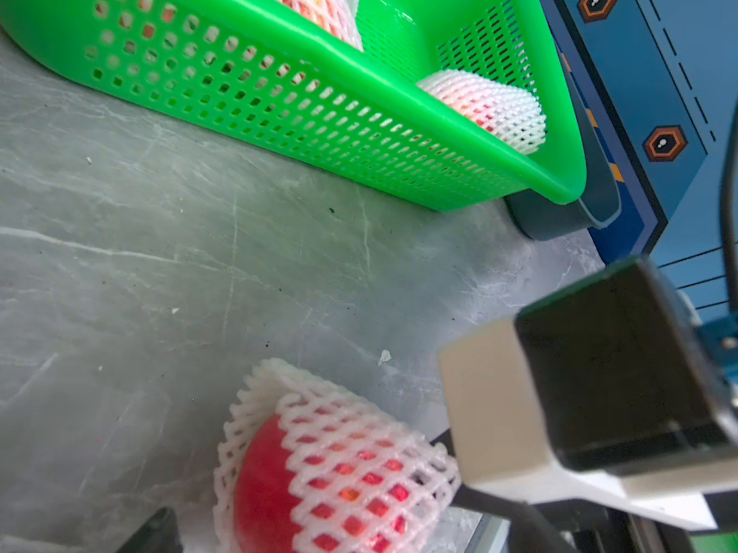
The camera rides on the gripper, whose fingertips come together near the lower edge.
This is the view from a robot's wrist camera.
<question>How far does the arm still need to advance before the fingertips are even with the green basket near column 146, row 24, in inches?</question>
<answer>Approx. 4.2 in.</answer>
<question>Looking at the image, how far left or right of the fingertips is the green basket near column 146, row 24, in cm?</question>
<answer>7.1 cm left.</answer>
